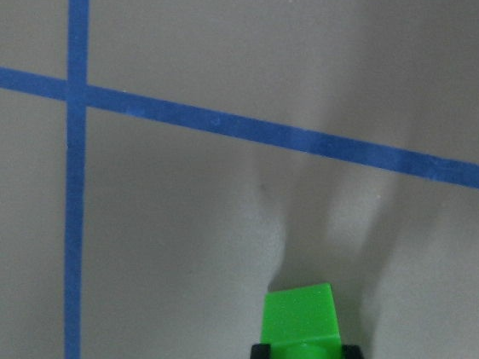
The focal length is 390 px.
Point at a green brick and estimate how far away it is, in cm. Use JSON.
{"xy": [298, 315], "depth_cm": 16.2}
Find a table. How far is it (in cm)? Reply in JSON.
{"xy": [256, 51], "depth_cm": 16.3}
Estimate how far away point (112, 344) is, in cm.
21.8
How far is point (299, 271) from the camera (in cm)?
18.6
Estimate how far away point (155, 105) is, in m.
0.18
